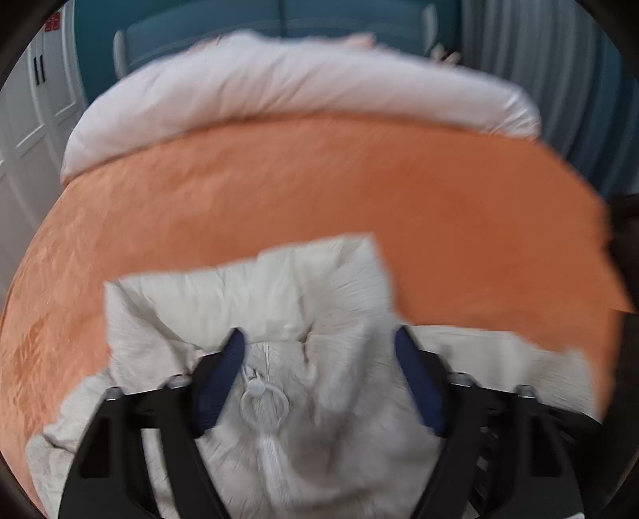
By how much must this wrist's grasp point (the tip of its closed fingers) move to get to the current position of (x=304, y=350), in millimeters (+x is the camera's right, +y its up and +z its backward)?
(-10, -17, -20)

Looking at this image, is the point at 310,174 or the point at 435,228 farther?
the point at 310,174

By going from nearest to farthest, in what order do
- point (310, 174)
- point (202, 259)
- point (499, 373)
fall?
1. point (499, 373)
2. point (202, 259)
3. point (310, 174)

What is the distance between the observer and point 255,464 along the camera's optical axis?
103 mm

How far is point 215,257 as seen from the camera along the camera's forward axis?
9.05 inches

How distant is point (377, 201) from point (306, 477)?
0.916 ft

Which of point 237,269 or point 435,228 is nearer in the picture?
point 237,269

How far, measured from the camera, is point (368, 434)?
0.11 m

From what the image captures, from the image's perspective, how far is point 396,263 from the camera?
226mm

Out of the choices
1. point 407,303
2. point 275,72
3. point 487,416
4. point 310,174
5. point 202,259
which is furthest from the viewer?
point 275,72

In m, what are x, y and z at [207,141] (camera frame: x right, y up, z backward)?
(-0.234, 0.263, -0.422)

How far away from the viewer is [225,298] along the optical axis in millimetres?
175

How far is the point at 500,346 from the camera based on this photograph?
149 millimetres

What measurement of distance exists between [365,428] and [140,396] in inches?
4.44

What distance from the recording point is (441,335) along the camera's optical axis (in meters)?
0.16

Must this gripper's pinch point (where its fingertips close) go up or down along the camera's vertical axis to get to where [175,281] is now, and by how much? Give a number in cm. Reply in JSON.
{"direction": "up", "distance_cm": 2.5}

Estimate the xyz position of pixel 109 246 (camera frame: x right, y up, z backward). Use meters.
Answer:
(-0.286, 0.031, -0.243)

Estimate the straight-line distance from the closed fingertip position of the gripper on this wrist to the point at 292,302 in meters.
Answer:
0.05

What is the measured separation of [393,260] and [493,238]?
149 millimetres

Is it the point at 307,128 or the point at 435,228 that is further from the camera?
the point at 307,128

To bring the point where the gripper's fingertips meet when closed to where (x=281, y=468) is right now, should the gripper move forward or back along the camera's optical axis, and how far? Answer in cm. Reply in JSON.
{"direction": "back", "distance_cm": 3.0}

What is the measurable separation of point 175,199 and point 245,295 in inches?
8.73

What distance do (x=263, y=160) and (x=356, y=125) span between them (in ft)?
0.76

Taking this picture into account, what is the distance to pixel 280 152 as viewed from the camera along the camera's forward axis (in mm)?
366

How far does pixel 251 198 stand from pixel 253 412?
0.24 metres

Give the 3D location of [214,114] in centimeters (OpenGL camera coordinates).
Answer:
(-24.8, 35.9, -45.6)

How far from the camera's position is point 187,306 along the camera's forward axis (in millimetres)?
166
